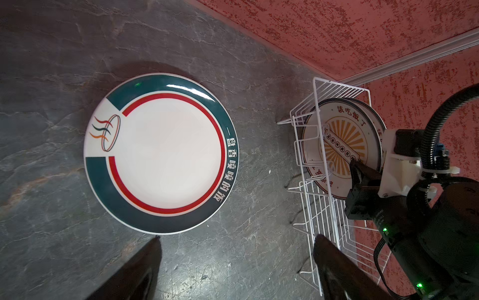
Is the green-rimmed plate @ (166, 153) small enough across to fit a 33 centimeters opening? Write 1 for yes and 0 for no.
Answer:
1
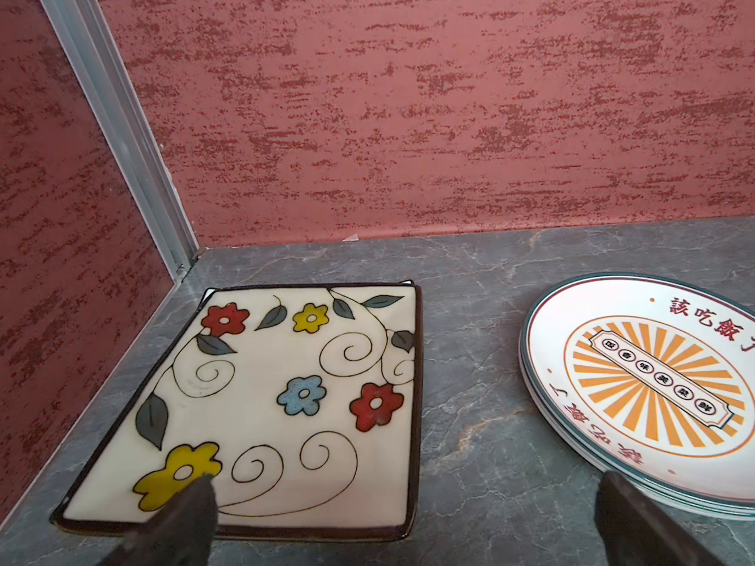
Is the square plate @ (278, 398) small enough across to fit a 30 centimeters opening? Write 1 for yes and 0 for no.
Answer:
1
